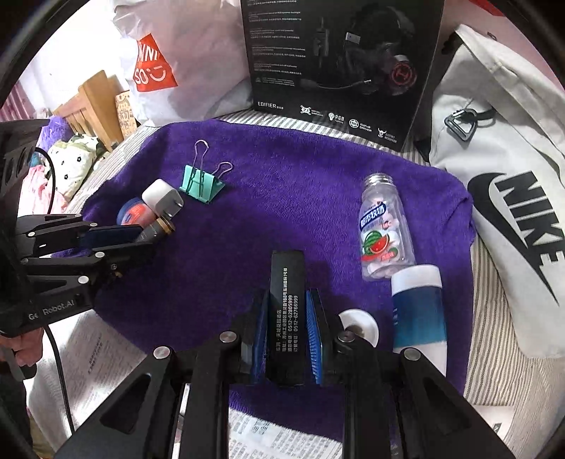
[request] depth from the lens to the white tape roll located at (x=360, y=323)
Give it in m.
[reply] Estimated at 0.105 m.
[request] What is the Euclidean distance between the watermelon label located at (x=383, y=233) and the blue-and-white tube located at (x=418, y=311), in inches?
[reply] Looks like 2.1 in.
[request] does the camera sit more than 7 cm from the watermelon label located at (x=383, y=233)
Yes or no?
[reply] Yes.
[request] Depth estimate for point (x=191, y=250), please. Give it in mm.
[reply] The depth is 163 mm.
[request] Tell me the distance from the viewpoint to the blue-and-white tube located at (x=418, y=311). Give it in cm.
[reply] The camera is 10.3 cm from the blue-and-white tube located at (x=418, y=311).
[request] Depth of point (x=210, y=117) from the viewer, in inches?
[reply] 10.3 in, roughly.
